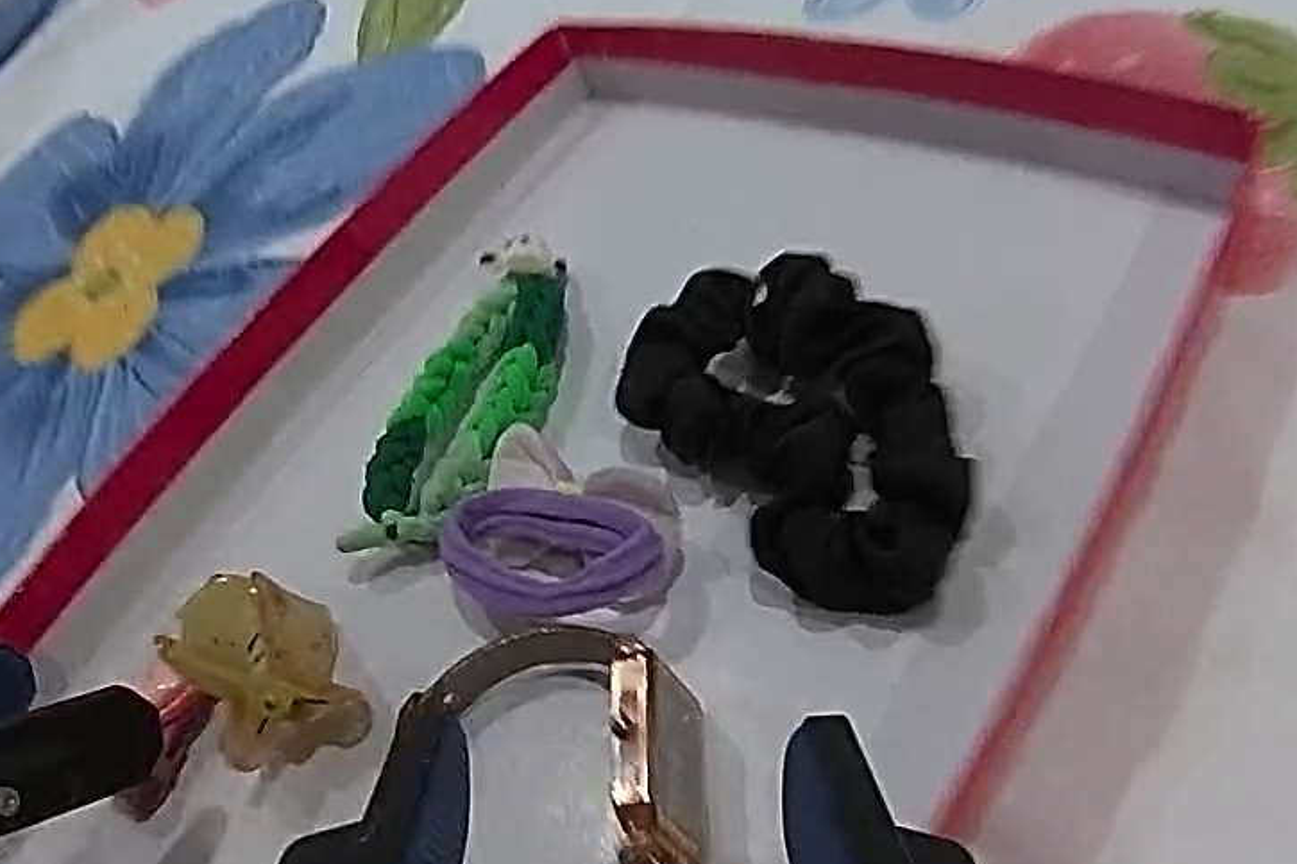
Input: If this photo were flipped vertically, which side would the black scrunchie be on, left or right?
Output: Right.
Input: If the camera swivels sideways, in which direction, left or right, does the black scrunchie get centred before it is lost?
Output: Right.
